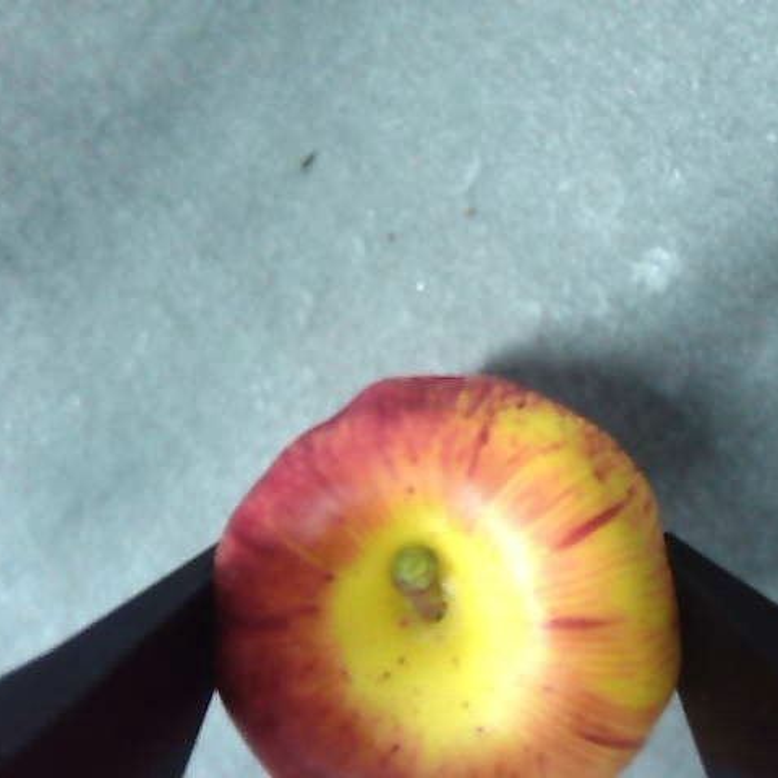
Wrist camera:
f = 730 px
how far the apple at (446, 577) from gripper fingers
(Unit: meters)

0.030 m

